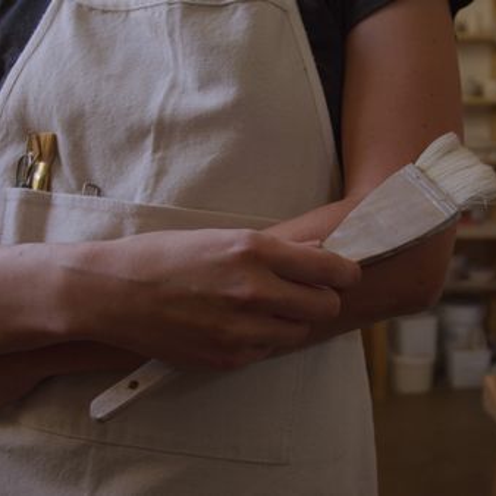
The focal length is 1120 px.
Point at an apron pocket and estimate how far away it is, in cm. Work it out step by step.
Position in the image: (188, 396)
Opposite edges: (15, 188), (250, 461)
Size in the image = √((250 - 15)² + (461 - 188)²) = 360 px
True size ≈ 29.9 cm
Depth = focal length · true size / size in the image = 1120 · 29.9 / 360 = 93.0 cm
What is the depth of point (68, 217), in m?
0.94
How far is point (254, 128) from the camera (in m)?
0.92
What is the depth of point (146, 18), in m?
0.96
